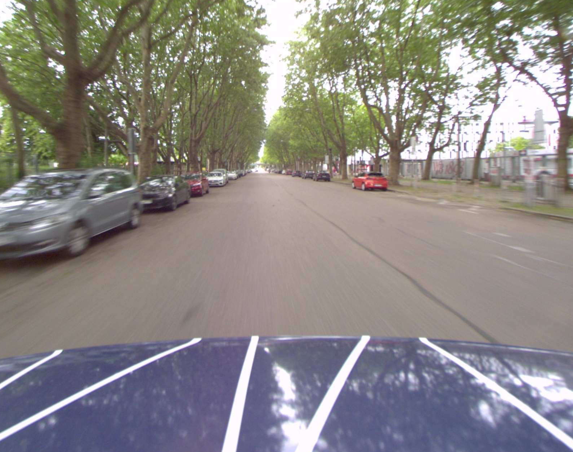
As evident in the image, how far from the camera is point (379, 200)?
1777 centimetres

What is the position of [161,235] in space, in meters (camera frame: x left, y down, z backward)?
(3.30, 0.25, -8.43)

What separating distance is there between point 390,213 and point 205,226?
685 centimetres

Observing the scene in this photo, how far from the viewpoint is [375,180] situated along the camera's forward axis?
24.0 metres

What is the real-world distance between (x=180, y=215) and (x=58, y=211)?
6647mm

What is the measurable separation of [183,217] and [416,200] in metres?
12.9

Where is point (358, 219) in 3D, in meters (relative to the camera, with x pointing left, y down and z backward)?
(-2.28, -0.29, -11.12)

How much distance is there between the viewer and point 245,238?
7931 millimetres

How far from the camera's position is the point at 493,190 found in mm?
24292

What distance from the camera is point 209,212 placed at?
12864mm

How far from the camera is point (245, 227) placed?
9346 mm

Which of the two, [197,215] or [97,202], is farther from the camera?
[197,215]

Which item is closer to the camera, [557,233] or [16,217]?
[16,217]

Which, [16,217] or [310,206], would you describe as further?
[310,206]

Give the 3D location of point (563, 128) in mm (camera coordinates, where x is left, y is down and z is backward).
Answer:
(-16446, -5990, -20665)

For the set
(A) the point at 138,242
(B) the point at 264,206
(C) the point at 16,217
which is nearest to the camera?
(C) the point at 16,217

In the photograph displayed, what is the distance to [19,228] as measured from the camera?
197 inches

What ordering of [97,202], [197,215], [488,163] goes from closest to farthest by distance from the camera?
[97,202], [197,215], [488,163]

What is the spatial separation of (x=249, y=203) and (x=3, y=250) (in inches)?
437

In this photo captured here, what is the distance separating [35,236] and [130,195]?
11.9ft

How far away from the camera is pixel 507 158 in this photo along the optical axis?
3931 cm

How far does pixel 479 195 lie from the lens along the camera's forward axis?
20550 mm

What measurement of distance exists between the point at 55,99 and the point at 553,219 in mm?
36720
